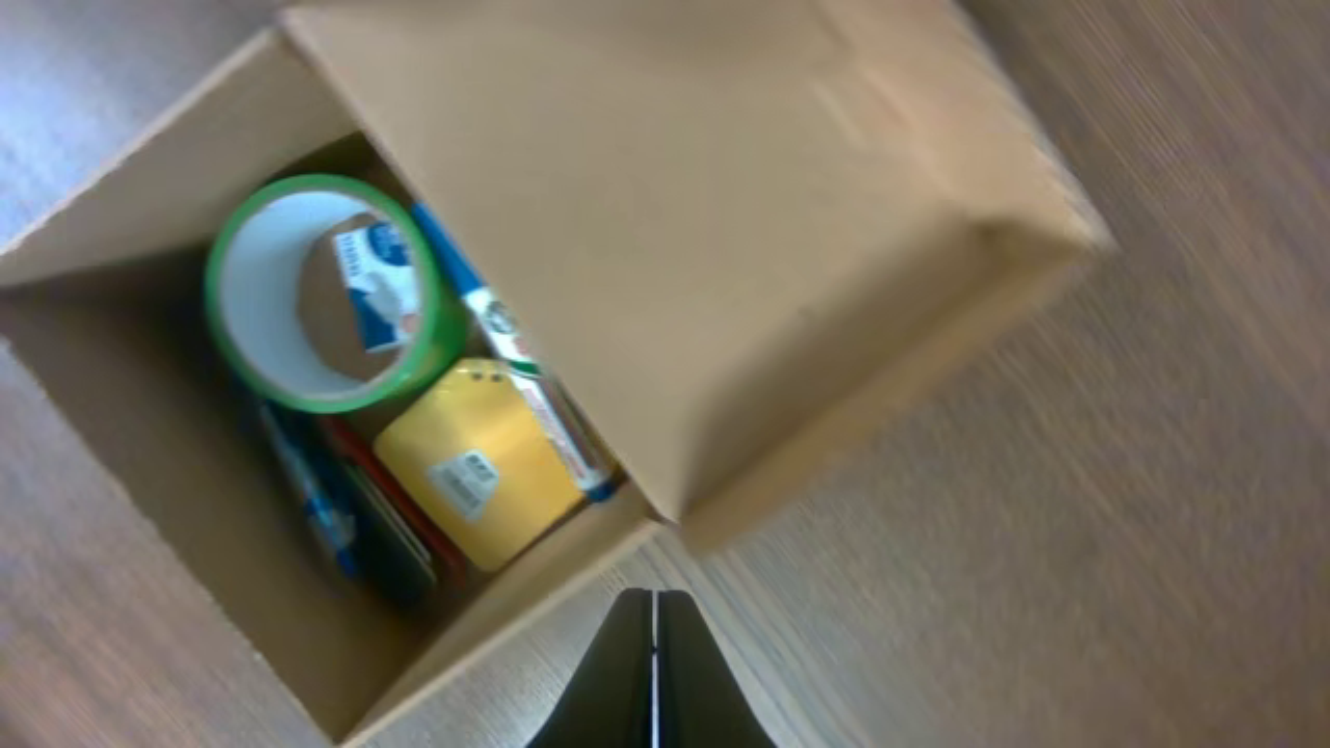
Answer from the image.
Question: How far is the green tape roll from where the picture was taken? In inches, please. Tell me briefly.
Answer: Around 10.4 inches.

Question: Tell me the width of the green tape roll in the real world. In inches, please. Tell me briefly.
Answer: 3.5 inches wide.

Question: In the actual world, the box at (745, 185) is how far from the green tape roll at (306, 204)? In inches, please. Answer in a sentence.
Answer: I'd say 6.9 inches.

